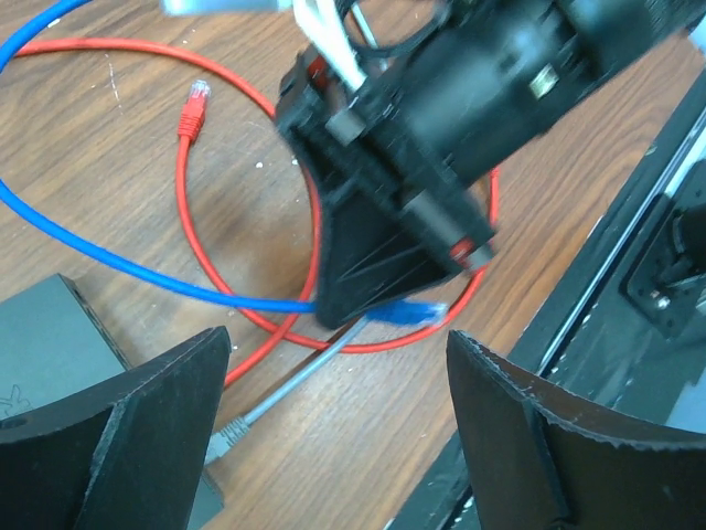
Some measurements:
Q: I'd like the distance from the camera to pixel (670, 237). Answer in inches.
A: 15.9 inches
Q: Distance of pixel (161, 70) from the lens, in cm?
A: 29.7 centimeters
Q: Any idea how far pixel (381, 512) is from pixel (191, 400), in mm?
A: 221 millimeters
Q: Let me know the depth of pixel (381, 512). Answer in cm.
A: 28.5 centimeters
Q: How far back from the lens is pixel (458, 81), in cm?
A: 13.9 centimeters
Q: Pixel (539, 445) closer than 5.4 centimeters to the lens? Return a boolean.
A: false
